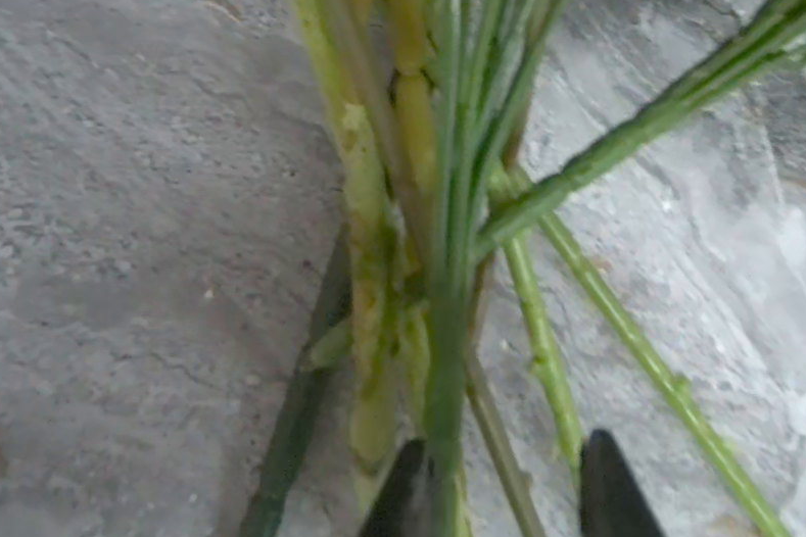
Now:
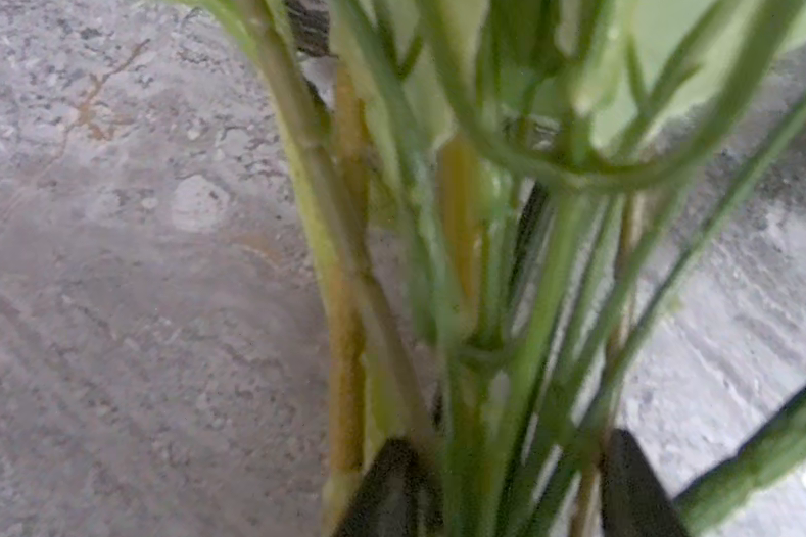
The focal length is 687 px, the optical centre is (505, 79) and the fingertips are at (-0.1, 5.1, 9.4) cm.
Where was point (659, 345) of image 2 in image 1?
[554, 102]
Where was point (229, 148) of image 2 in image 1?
out of view
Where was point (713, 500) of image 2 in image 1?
[612, 149]
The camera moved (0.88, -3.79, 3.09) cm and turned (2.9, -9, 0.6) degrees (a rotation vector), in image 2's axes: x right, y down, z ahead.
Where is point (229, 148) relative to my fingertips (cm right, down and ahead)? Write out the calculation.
In image 1: out of view, so can't triangulate
Depth by eye ≈ 13.8 cm
Right of the camera = (x − centre x) × depth / focal length = (229 − 505) × 13.8 / 687 = -5.5 cm
Down from the camera = (y − centre y) × depth / focal length = (148 − 79) × 13.8 / 687 = 1.4 cm
From the fingertips = (right, down, depth) − fingertips = (-5.5, 1.4, 13.8) − (-0.1, 5.1, 9.4) = (-5.4, -3.7, 4.4) cm
Between the fingers? no
